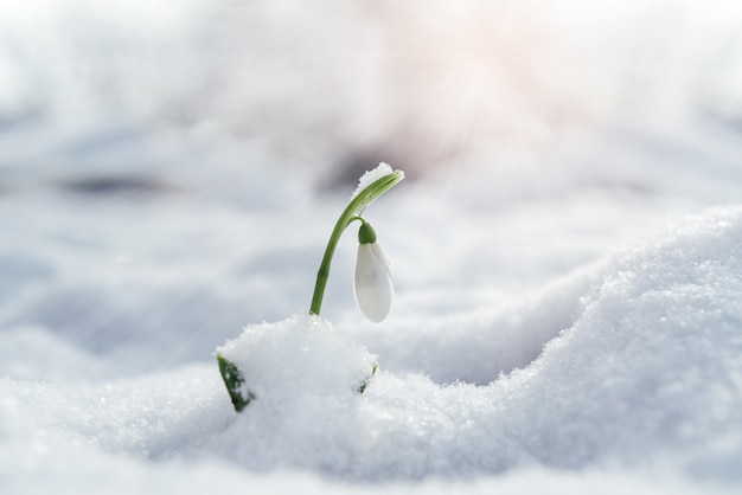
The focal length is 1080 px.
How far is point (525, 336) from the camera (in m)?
0.286
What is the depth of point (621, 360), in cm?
22.5
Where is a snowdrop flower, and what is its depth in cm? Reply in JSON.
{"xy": [372, 277], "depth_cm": 26.3}
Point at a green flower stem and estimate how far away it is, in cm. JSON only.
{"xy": [343, 225], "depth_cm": 25.8}
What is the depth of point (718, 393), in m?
0.208
